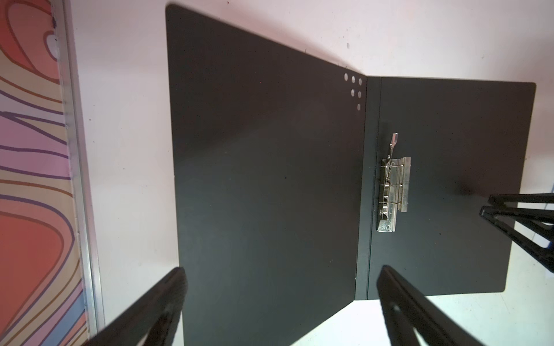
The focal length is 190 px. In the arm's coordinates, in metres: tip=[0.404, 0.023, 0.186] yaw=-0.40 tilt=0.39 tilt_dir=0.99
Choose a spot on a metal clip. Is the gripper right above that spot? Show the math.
Metal clip: at (395, 167)
Where the gripper would land: (269, 224)
Offset right in the image ~ 0.182 m
Offset up in the image ~ 0.039 m
Image right, in the arm's axes = (cos(yaw), sin(yaw)) = (cos(-0.40), sin(-0.40)) = (0.921, -0.389)
Image up, in the arm's axes = (-sin(yaw), cos(yaw)) = (0.389, 0.921)
Move = offset right * image right + offset up * image up = 0.182 * (0.921, -0.389) + 0.039 * (0.389, 0.921) = (0.183, -0.035) m
Target = tip + move = (0.404, 0.023) + (0.183, -0.035) = (0.587, -0.012) m
Length of the move = sqrt(0.183**2 + (-0.035)**2) = 0.186 m
Lined up (within 0.02 m)? 0.186 >= 0.02, so no
